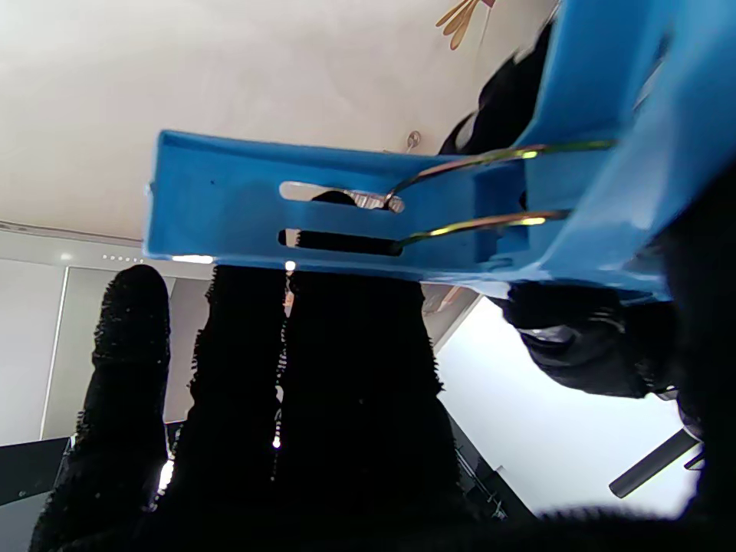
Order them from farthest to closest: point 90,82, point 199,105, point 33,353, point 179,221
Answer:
point 33,353
point 199,105
point 90,82
point 179,221

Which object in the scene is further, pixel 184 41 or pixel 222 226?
pixel 184 41

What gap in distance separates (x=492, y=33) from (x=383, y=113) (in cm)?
22.7

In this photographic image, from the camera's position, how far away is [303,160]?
93 millimetres

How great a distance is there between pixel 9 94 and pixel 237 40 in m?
0.28

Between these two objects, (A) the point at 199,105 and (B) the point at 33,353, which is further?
(B) the point at 33,353

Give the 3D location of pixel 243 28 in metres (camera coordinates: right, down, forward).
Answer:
(-0.164, -0.326, 0.530)

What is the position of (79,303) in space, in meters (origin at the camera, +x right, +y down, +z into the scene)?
(-0.479, 0.045, 0.637)

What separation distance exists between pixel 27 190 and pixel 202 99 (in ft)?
0.87

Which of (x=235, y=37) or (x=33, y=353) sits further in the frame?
(x=33, y=353)

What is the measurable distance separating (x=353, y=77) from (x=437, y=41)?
6.08 inches

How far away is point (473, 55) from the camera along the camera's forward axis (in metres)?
0.74

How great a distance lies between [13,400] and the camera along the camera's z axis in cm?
67.0

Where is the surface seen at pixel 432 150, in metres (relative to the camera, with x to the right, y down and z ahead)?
(0.118, -0.236, 0.811)

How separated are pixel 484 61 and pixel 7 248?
0.81m

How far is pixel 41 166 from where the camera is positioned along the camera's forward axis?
497 millimetres

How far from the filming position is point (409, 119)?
2.441 ft

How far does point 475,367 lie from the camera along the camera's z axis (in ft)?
9.78

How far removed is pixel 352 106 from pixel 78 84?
0.39 meters

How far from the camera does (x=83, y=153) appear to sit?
0.51 meters

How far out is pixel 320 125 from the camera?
0.67 meters

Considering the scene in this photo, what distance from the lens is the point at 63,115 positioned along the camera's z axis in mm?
478

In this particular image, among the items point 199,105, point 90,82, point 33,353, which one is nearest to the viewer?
point 90,82
